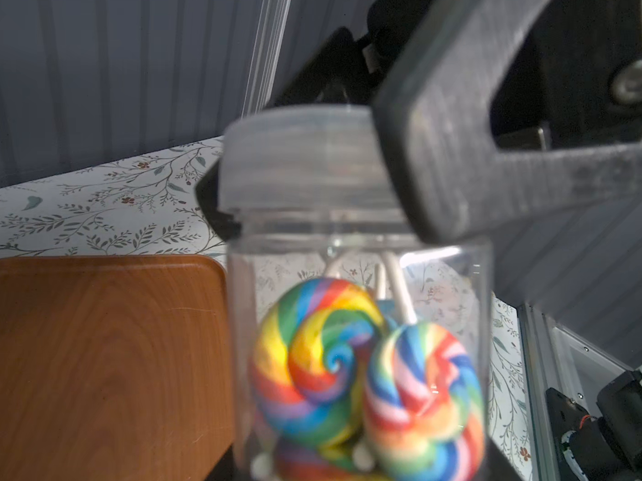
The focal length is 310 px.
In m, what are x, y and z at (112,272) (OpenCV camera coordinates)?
(-0.224, 0.033, 0.365)

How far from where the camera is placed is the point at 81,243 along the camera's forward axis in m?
0.386

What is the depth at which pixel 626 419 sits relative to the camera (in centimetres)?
29.6

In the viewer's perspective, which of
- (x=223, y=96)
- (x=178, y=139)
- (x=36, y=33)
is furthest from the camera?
(x=223, y=96)

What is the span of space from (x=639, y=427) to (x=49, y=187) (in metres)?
0.734

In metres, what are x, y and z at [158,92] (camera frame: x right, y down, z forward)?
(-0.255, -0.221, 0.527)

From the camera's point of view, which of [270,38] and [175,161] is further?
[270,38]

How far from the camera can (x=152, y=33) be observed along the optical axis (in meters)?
0.471

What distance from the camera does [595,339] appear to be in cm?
57.7

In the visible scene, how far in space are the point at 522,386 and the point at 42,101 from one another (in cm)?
73.2

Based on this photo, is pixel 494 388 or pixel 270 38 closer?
pixel 494 388

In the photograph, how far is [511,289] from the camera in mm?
614

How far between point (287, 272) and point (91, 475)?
27.7 cm

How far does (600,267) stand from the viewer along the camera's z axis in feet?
1.712

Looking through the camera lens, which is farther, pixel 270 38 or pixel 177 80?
pixel 270 38

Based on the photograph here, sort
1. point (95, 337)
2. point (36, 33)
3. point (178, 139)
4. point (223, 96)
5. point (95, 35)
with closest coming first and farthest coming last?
point (95, 337), point (36, 33), point (95, 35), point (178, 139), point (223, 96)

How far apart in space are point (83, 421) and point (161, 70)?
45.8cm

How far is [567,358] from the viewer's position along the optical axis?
519mm

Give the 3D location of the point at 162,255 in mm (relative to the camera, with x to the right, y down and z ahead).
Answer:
(-186, 17, 391)

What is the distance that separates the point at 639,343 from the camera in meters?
0.542

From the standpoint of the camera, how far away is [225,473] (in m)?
0.069

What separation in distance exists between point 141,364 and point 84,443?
2.54 inches

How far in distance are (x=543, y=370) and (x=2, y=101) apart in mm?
808
